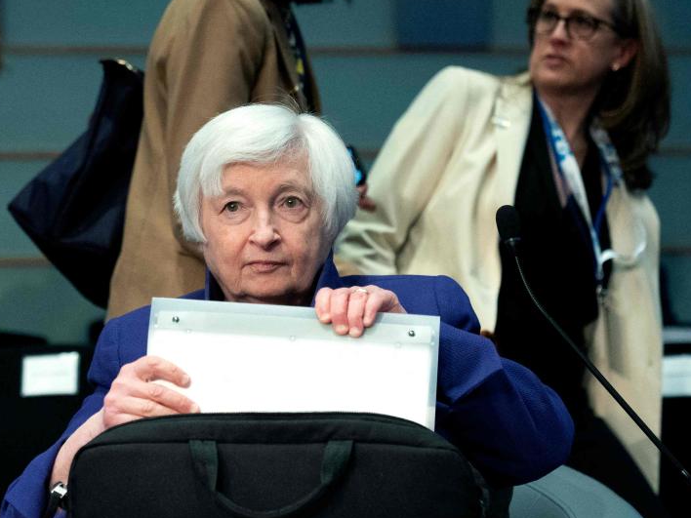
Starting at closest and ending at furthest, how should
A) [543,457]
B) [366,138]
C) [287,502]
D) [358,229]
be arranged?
[287,502] → [543,457] → [358,229] → [366,138]

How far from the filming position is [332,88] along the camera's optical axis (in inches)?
456

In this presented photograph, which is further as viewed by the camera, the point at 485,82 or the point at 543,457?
the point at 485,82

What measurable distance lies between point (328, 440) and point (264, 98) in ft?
6.57

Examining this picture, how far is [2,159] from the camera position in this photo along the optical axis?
1119 cm

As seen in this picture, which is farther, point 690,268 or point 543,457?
point 690,268

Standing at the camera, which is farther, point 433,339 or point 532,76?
point 532,76

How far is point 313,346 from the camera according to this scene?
11.4ft

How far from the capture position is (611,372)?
580cm

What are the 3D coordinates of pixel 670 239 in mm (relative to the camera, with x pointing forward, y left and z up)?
(11849, -1344, 81)

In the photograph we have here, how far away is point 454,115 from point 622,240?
17.5 inches

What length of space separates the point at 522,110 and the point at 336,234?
188 cm

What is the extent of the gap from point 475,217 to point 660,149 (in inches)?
246

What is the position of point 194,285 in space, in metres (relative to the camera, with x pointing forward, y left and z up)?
(4.95, 0.26, -0.05)

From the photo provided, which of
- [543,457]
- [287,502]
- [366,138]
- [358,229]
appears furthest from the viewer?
[366,138]

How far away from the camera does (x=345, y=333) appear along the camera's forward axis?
3457mm

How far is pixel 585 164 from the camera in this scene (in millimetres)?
6051

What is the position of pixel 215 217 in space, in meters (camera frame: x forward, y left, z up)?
(3.96, 0.18, 0.06)

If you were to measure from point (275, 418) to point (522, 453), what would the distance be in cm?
67

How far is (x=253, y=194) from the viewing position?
155 inches

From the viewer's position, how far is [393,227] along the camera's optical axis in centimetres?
568

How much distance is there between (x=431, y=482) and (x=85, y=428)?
0.66 meters

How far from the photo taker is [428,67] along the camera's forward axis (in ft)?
38.5
